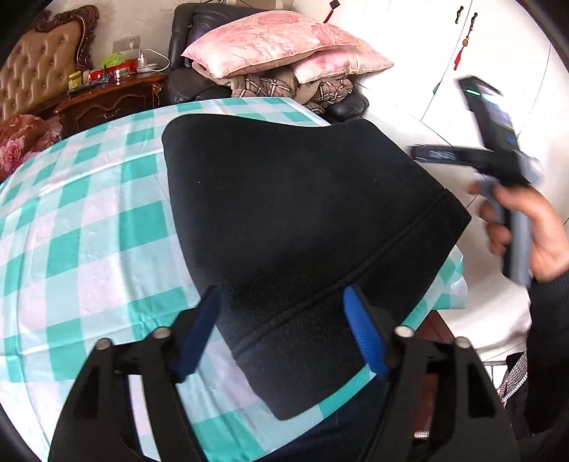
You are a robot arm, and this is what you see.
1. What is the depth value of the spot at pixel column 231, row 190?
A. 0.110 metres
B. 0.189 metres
B
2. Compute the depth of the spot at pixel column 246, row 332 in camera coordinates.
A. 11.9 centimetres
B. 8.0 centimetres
A
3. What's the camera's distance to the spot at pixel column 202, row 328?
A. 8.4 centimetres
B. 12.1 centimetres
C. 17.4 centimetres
A
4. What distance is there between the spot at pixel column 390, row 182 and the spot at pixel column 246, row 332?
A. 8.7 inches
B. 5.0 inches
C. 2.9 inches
A
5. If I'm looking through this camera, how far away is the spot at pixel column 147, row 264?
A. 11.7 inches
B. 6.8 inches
B
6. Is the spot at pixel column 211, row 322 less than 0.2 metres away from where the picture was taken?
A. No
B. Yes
B
